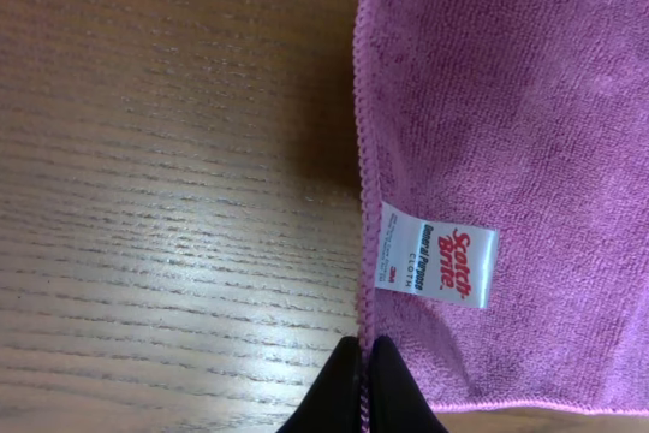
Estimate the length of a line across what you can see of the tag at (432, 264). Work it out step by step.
Physical size ≈ 2.6 cm
Endpoints: (426, 296), (441, 223)
Size in the image = √((441 − 426)² + (296 − 223)²) = 75 px
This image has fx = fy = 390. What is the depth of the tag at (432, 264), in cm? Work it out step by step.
Distance from the camera = focal length × physical size ÷ size in the image = 390 × 2.6 ÷ 75 = 13.5 cm
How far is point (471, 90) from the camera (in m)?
0.127
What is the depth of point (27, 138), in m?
0.117
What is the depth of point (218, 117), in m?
0.123
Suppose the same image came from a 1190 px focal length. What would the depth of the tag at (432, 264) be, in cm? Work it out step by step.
Distance from the camera = focal length × physical size ÷ size in the image = 1190 × 2.6 ÷ 75 = 41.3 cm
